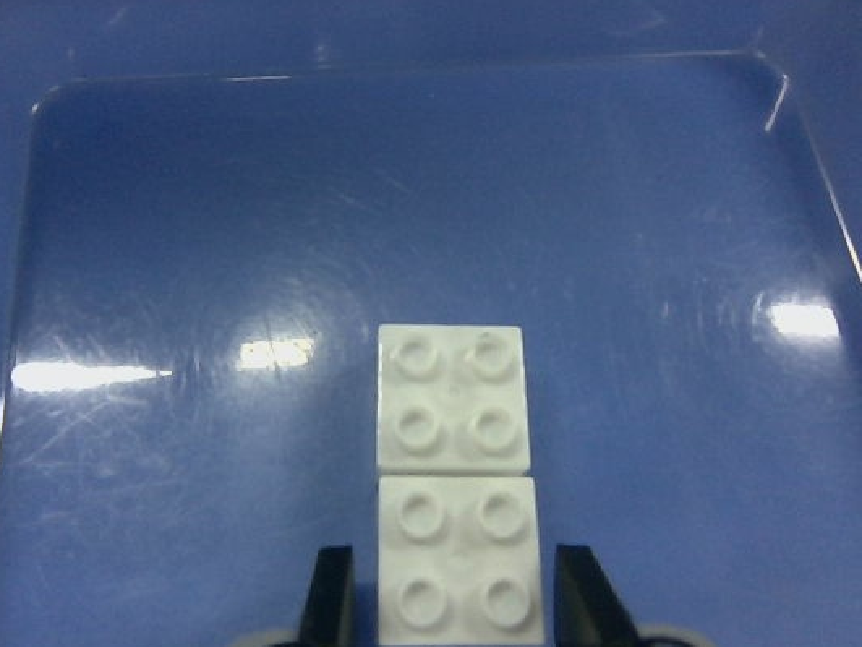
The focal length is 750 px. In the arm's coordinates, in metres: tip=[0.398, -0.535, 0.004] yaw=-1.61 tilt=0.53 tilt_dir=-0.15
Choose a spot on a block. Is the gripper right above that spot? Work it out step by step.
Block: at (457, 537)
Where the gripper would land: (455, 596)
Offset right in the picture ≈ -0.001 m
Offset up in the picture ≈ 0.010 m
Picture right, in the arm's axes = (cos(yaw), sin(yaw)) = (cos(-1.61), sin(-1.61)) = (-0.039, -0.999)
Picture up, in the arm's axes = (-sin(yaw), cos(yaw)) = (0.999, -0.039)
Move = offset right × picture right + offset up × picture up = -0.001 × (-0.039, -0.999) + 0.010 × (0.999, -0.039) = (0.010, 0.001) m
Target = tip + move = (0.398, -0.535) + (0.010, 0.001) = (0.408, -0.534) m
Length of the move = √(0.010² + 0.001²) = 0.010 m
Lined up (within 0.02 m)? 0.010 < 0.02, so yes
